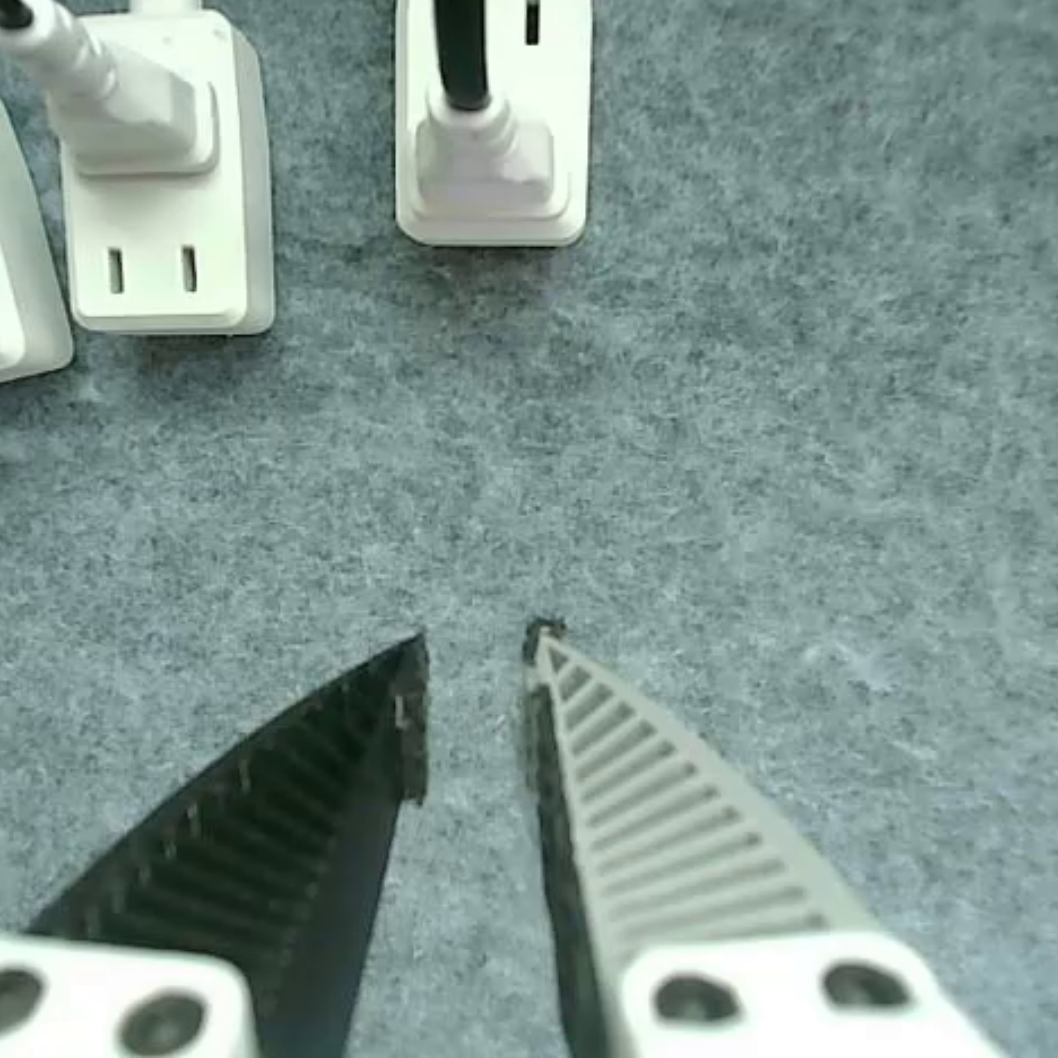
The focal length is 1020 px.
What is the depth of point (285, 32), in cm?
17.2
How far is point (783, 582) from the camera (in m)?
0.180
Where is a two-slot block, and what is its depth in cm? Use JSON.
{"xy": [184, 222], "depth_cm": 15.9}
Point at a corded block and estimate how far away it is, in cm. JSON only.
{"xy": [527, 75], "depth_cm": 14.9}
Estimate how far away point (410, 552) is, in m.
0.186
